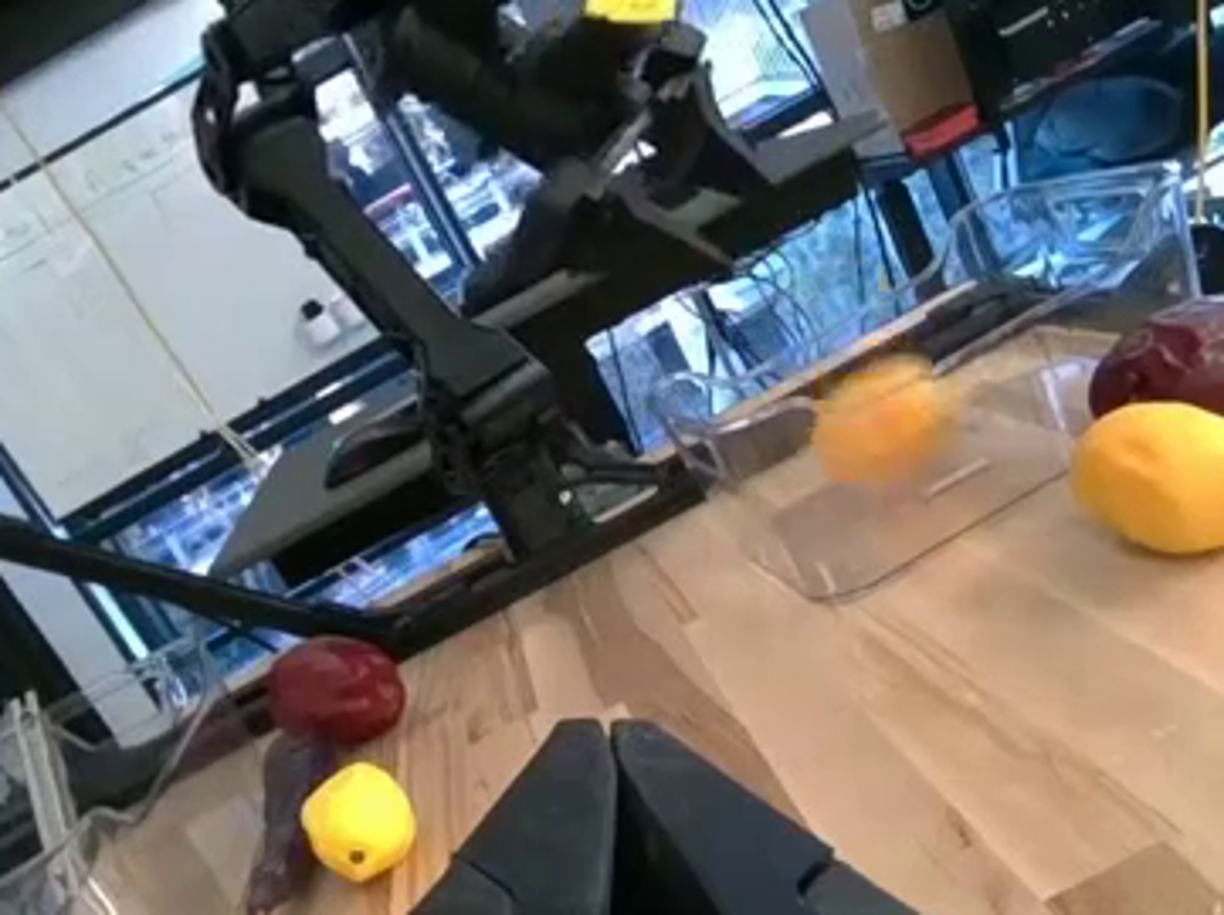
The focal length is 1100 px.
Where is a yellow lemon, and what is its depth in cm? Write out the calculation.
Location: (1171, 472)
Edge pixels: (1173, 404), (1173, 554)
Span in the image = 554 - 404 = 150 px
Actual span ≈ 5.8 cm
Depth = focal length · actual span / span in the image = 1100 · 5.8 / 150 = 42.5 cm
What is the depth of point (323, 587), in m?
1.092
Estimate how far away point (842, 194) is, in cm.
102.0
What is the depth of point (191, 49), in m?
3.160
